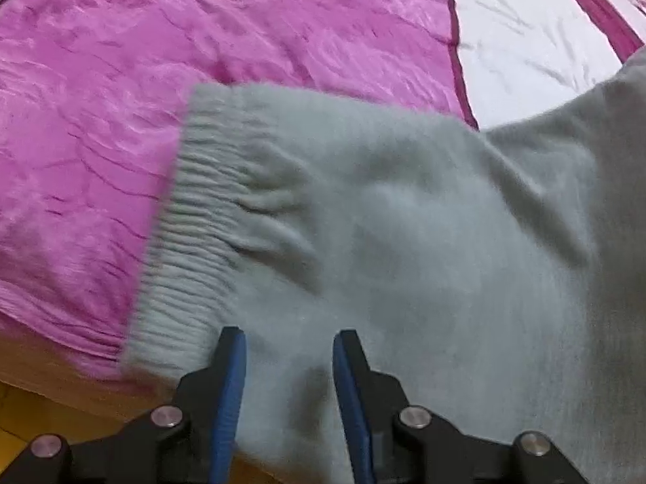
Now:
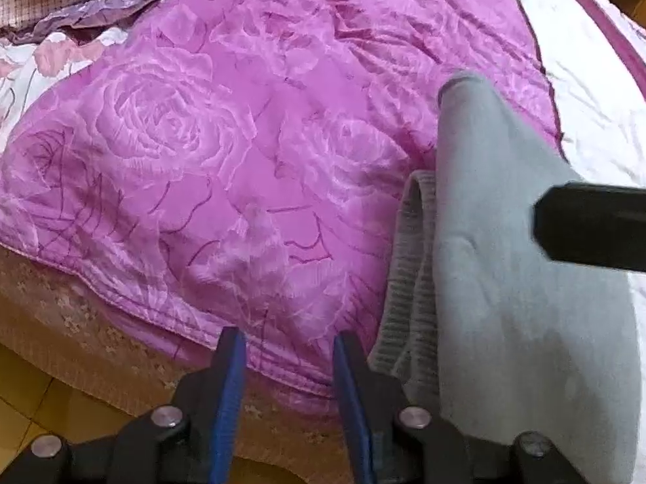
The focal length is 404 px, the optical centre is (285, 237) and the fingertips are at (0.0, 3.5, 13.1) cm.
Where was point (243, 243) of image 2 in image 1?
[13, 206]
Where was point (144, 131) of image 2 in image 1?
out of view
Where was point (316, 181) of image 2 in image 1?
[107, 132]
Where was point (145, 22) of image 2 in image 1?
out of view
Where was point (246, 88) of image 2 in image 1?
[65, 60]
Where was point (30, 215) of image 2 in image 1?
out of view
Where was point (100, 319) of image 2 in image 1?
out of view
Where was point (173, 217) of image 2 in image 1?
out of view
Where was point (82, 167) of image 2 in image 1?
out of view
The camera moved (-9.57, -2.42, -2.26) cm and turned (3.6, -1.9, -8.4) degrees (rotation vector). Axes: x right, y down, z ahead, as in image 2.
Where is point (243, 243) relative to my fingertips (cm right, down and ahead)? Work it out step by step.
In image 1: (13, 206)
Lens distortion: too large to triangulate
Estimated depth ≈ 17.9 cm
Right of the camera = (x - centre x) × depth / focal length = (243 - 285) × 17.9 / 404 = -1.9 cm
Down from the camera = (y - centre y) × depth / focal length = (243 - 237) × 17.9 / 404 = 0.3 cm
From the fingertips = (right, down, depth) - fingertips = (-1.9, 0.3, 17.9) - (0.0, 3.5, 13.1) = (-1.9, -3.2, 4.8) cm
Is that point where the fingertips would close? no
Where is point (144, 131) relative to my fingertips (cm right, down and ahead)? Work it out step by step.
In image 1: out of view, so can't triangulate
Estimated depth ≈ 19.2 cm
Right of the camera ≈ -7.2 cm
Down from the camera ≈ -5.4 cm
From the fingertips = (right, down, depth) - fingertips = (-7.2, -5.4, 19.2) - (0.0, 3.5, 13.1) = (-7.2, -8.9, 6.1) cm
Is that point where the fingertips would close? no
